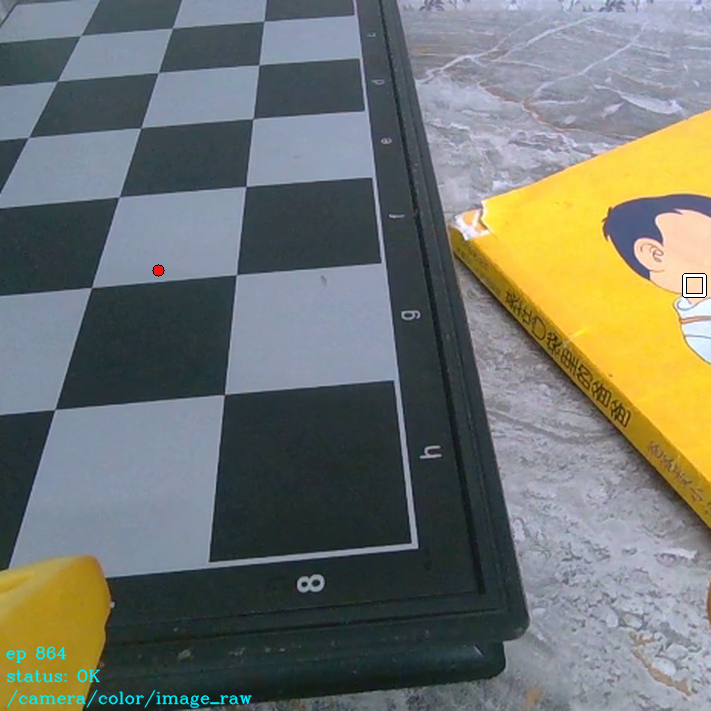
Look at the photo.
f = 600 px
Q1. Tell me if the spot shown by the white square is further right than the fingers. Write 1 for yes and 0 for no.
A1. 1

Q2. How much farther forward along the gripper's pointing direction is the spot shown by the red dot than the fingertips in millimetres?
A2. 87

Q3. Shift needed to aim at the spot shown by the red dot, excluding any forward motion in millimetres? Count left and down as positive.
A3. [64, -23]

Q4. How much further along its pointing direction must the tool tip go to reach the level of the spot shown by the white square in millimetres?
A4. 110

